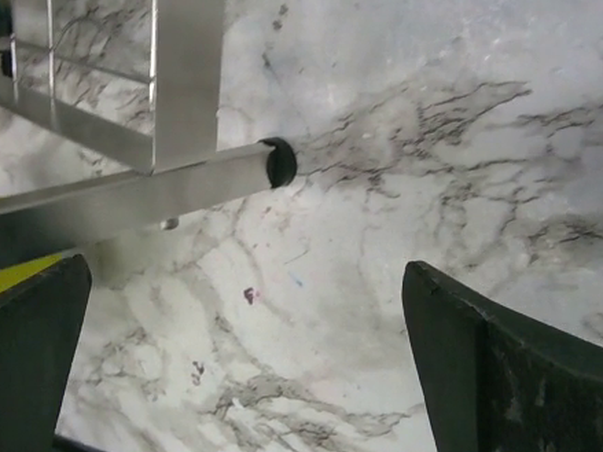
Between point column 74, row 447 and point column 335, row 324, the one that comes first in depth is point column 335, row 324.
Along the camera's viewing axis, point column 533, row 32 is 0.17 meters out.
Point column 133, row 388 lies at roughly 0.40 meters from the camera.
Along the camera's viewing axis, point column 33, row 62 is 0.36 meters out.
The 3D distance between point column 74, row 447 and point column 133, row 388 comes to 0.17 meters.
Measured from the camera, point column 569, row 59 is 0.17 meters away.
